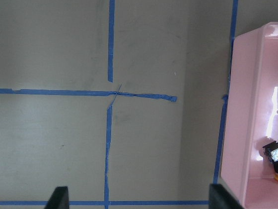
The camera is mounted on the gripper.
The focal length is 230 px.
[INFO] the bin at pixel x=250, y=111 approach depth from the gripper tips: 232mm
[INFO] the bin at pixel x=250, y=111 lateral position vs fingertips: 205mm to the right
